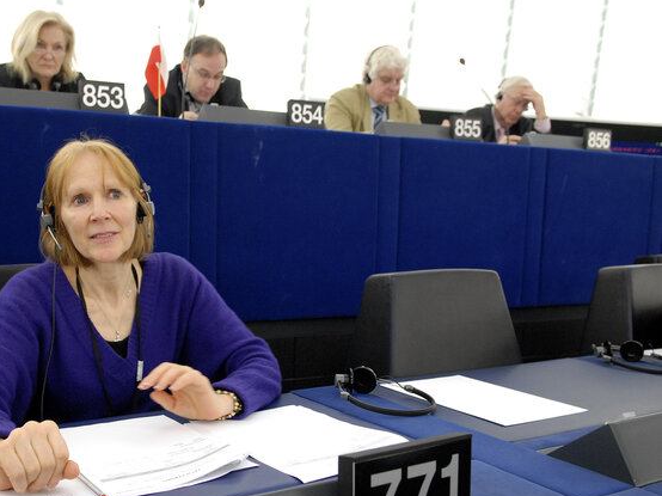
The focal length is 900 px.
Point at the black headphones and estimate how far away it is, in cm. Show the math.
Position in the image: (51, 210)
Opposite edges: (40, 218), (153, 203)
Size in pixels = sqrt((153 - 40)**2 + (218 - 203)**2) = 114 px
True size ~ 21.0 cm
Depth = focal length * true size / size in pixels = 900 * 21.0 / 114 = 165.8 cm
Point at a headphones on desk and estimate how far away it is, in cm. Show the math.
Position in the image: (368, 384)
Opposite edges: (333, 378), (434, 410)
Size in pixels = sqrt((434 - 333)**2 + (410 - 378)**2) = 106 px
True size ~ 18.3 cm
Depth = focal length * true size / size in pixels = 900 * 18.3 / 106 = 155.4 cm
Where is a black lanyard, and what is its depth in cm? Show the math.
Position in the image: (129, 335)
Opposite edges: (77, 265), (133, 411)
Size in pixels = sqrt((133 - 77)**2 + (411 - 265)**2) = 156 px
True size ~ 27.5 cm
Depth = focal length * true size / size in pixels = 900 * 27.5 / 156 = 158.7 cm
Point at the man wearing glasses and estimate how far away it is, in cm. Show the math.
Position in the image: (196, 83)
Opposite edges: (142, 114), (226, 61)
Size in pixels = sqrt((226 - 142)**2 + (114 - 61)**2) = 99 px
True size ~ 39.8 cm
Depth = focal length * true size / size in pixels = 900 * 39.8 / 99 = 361.8 cm
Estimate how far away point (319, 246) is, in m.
2.838
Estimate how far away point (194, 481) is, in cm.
116.7
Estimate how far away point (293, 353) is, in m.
2.849
